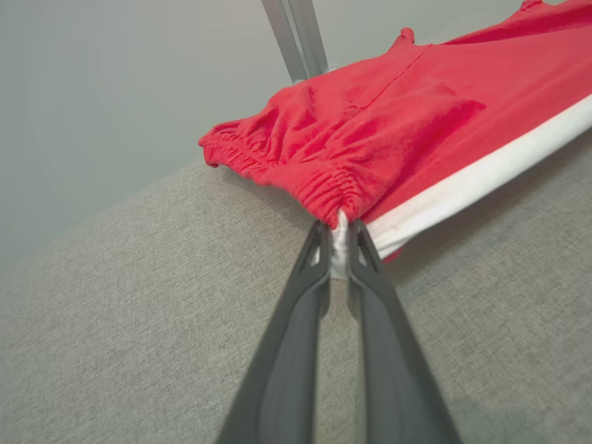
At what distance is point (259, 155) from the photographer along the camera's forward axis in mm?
198

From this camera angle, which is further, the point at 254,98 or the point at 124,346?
the point at 254,98

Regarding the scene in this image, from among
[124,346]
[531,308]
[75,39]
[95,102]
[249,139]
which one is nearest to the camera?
[531,308]

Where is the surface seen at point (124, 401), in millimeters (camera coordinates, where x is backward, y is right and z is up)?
(-161, -86, -91)

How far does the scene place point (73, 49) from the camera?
0.420 m

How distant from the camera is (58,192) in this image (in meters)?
0.540

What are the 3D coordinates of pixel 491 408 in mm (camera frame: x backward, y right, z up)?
(-106, 74, -71)

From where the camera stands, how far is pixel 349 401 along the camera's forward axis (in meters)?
0.124

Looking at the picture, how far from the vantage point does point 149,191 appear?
11.30 inches

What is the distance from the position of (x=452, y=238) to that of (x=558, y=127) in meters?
0.081

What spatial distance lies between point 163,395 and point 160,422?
1.1 cm

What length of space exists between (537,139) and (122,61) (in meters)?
0.527

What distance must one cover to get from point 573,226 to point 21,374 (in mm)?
327

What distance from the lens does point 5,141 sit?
0.462 metres

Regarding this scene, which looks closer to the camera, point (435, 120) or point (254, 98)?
point (435, 120)

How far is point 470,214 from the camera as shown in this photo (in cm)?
15.1

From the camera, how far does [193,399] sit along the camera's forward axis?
148 mm

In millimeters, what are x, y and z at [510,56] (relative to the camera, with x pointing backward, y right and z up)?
(-200, 160, 124)

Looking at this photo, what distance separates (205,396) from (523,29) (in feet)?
1.129

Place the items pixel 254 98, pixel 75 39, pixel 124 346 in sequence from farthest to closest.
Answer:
pixel 254 98, pixel 75 39, pixel 124 346

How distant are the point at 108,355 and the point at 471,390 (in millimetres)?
188

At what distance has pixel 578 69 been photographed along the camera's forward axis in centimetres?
15.9

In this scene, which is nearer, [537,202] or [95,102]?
[537,202]
